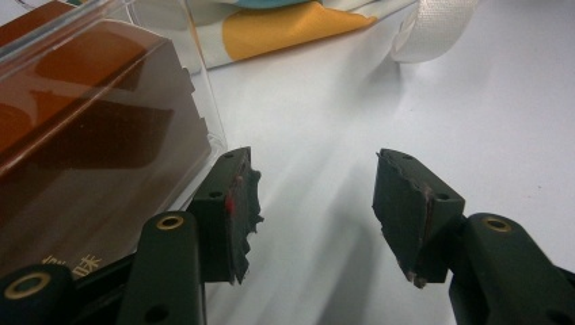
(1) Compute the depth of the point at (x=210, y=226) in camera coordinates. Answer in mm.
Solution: 65mm
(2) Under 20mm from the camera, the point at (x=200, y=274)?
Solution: No
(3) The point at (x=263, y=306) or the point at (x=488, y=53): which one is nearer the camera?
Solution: The point at (x=263, y=306)
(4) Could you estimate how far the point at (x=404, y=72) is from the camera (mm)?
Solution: 166mm
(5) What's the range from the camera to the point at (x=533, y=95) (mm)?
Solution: 156mm
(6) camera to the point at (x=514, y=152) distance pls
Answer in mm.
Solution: 136mm
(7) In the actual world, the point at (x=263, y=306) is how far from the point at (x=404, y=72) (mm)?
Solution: 141mm
